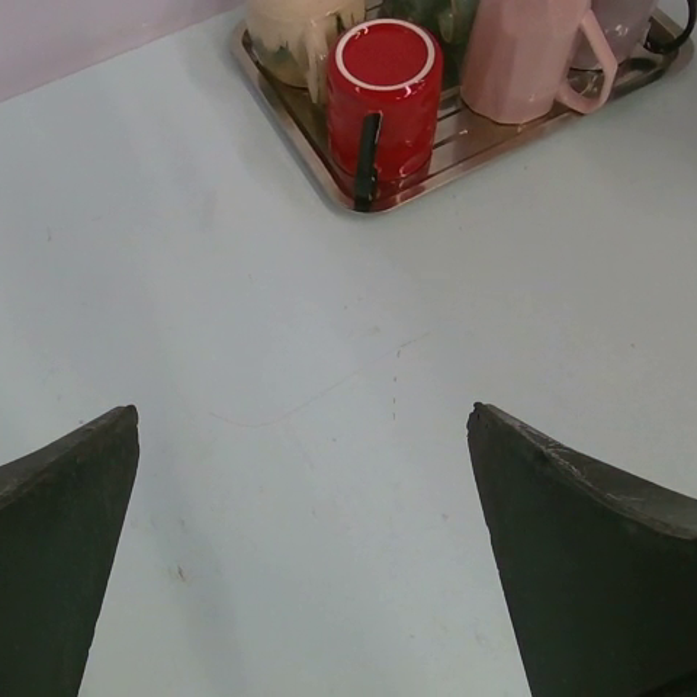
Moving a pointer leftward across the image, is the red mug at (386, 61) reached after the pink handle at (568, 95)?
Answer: yes
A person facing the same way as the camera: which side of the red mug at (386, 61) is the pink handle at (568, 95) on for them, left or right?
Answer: right
